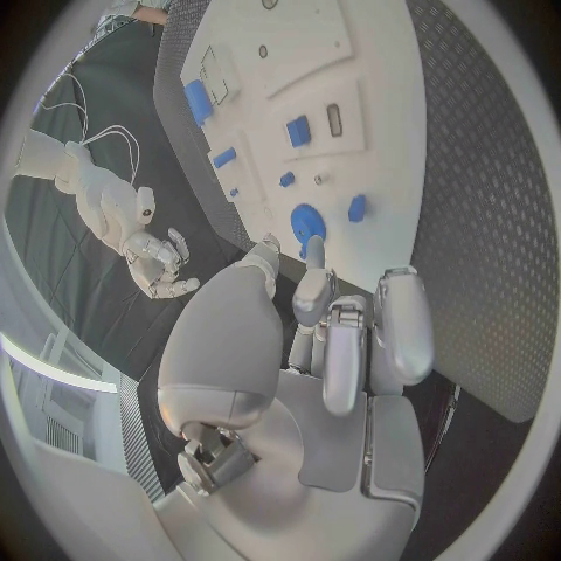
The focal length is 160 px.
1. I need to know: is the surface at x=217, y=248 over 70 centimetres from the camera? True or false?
true
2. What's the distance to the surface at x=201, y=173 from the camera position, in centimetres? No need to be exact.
42 centimetres
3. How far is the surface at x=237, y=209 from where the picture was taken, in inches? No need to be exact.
16 inches
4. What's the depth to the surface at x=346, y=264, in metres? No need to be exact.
0.24 metres
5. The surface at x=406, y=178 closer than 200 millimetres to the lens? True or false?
true
